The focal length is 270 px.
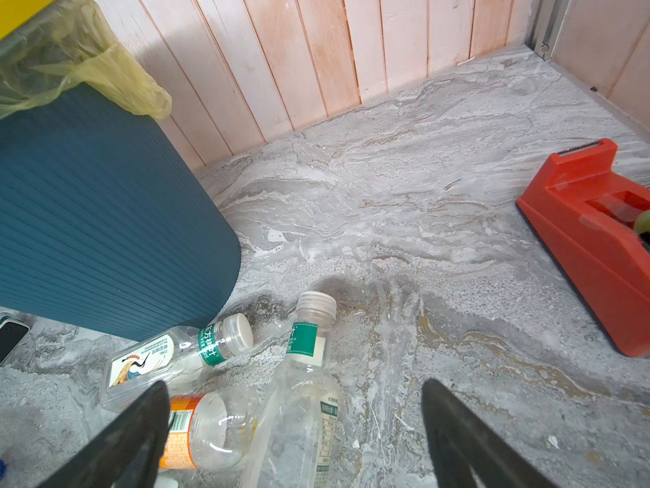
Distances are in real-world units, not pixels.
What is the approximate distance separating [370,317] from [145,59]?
51.3 centimetres

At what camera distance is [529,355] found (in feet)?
0.82

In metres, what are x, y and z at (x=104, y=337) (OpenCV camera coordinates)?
(-0.339, 0.134, 0.384)

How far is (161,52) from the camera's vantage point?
1.359 ft

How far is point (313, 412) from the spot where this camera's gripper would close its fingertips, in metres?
0.14

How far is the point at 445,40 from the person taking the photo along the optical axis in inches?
18.46

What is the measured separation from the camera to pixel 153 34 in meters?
0.40

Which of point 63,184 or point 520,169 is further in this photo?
point 520,169

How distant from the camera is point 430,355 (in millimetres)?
265

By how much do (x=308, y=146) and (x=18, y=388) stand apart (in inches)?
23.44

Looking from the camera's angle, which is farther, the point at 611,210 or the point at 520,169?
the point at 520,169

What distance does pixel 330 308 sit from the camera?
0.27 m

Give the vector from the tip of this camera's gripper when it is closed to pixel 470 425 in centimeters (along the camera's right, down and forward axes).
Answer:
(4.9, -0.5, -1.9)

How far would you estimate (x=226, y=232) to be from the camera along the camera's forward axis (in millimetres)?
357

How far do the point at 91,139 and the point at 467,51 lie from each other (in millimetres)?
563

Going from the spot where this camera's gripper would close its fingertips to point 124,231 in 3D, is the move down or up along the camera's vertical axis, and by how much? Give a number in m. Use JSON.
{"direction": "up", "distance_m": 0.059}

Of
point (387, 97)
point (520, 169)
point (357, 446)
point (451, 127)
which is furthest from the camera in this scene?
point (387, 97)

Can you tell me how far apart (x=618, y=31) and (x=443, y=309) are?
0.41 metres

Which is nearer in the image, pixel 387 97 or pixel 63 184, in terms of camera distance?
pixel 63 184

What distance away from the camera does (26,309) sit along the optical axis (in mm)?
210

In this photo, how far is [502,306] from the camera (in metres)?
0.27

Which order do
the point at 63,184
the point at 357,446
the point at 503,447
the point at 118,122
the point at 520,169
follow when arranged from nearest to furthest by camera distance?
the point at 503,447 → the point at 63,184 → the point at 118,122 → the point at 357,446 → the point at 520,169

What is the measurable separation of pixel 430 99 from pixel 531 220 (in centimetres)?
24.8

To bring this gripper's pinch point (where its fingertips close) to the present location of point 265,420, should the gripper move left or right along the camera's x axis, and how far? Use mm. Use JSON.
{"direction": "left", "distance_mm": 36}

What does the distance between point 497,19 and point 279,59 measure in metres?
0.35

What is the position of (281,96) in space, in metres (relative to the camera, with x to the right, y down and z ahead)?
(-0.084, -0.258, 0.495)

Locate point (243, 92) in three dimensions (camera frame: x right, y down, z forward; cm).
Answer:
(-15.2, -26.1, 48.2)
